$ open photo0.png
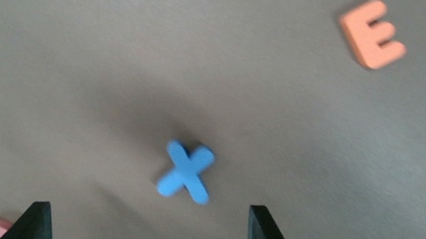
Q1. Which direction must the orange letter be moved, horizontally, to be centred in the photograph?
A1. Left.

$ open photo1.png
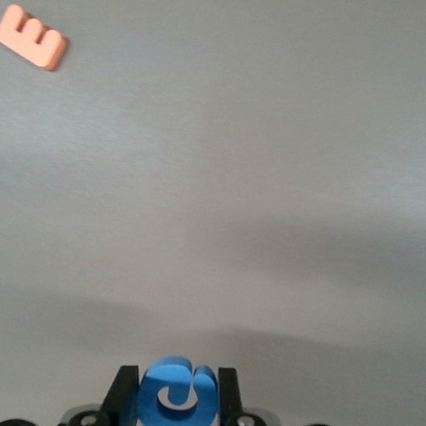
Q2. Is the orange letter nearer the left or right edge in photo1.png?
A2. Left.

